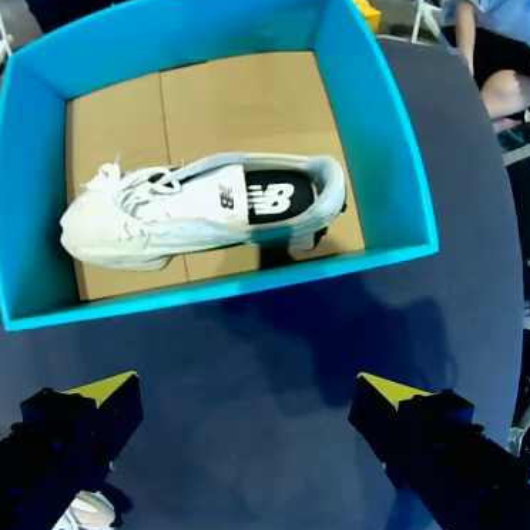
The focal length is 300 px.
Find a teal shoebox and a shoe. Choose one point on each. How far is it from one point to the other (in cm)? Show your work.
Teal shoebox: at (173, 29), depth: about 25.1 cm
Shoe: at (144, 217), depth: about 25.4 cm
Offset across the image: about 22.4 cm
Depth offset = 25.4 - 25.1 = 0.3 cm
Straight-line distance = sqrt(offset across the image^2 + depth offset^2) = sqrt(22.4^2 + 0.3^2) = 22.4 cm
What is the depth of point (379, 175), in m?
0.267
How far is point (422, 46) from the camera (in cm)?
34.1
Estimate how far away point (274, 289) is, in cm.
34.1
